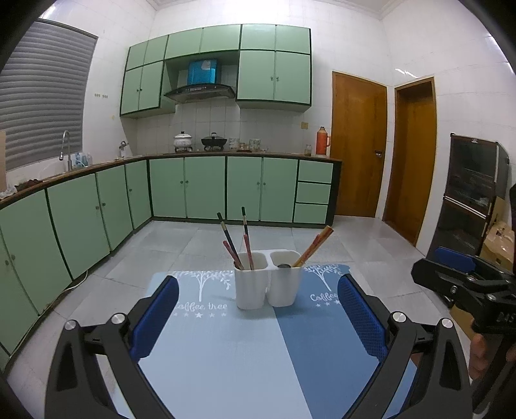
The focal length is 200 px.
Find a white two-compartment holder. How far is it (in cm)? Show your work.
Pixel: (278, 282)
Edges: (235, 281), (300, 276)
Size in pixels = √((300 - 235)² + (281 - 276)²) = 65 px
Actual size ≈ 13.8 cm
Distance from the camera = focal length · actual size / size in pixels = 200 · 13.8 / 65 = 42.5 cm
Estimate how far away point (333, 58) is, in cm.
185.7
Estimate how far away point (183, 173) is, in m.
1.990
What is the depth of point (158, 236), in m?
1.810
